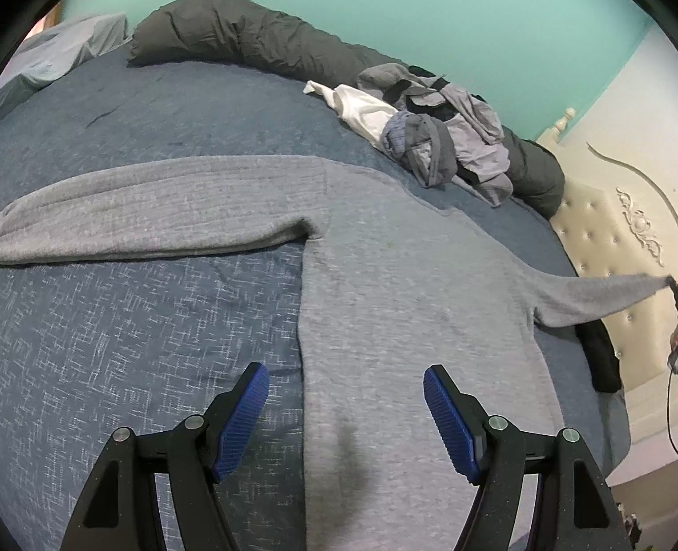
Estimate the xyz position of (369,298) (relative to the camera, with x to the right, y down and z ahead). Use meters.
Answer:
(0.034, 0.027, 0.312)

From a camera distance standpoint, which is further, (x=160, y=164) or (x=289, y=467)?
(x=160, y=164)

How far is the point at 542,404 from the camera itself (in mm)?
340

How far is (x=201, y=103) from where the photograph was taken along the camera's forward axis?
1.380ft

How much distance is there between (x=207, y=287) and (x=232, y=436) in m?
0.198

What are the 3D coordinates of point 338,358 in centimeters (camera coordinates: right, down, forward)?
(-0.1, 7.9, 25.6)

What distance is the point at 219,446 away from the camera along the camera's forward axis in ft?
0.197

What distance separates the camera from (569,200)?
2.896 feet

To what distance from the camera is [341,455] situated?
197 millimetres

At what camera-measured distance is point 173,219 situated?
246 mm

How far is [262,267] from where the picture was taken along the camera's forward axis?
0.277 meters

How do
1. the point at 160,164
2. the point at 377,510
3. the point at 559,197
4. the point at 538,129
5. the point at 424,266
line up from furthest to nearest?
the point at 538,129, the point at 559,197, the point at 424,266, the point at 160,164, the point at 377,510

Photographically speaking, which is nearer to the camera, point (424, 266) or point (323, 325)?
point (323, 325)

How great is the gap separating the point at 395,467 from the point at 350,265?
9.06 inches

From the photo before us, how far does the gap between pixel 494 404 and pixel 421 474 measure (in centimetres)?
16.8

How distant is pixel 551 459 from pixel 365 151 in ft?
1.980

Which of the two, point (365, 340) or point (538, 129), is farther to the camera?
point (538, 129)

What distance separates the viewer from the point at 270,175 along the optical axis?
0.353 meters

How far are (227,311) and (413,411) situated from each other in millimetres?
212

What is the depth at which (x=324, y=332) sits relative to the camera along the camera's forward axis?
0.264 metres

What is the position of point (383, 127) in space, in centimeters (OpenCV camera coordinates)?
(10.3, -35.1, 57.5)

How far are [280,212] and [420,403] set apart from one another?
10.73 inches

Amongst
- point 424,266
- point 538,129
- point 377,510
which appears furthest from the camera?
point 538,129
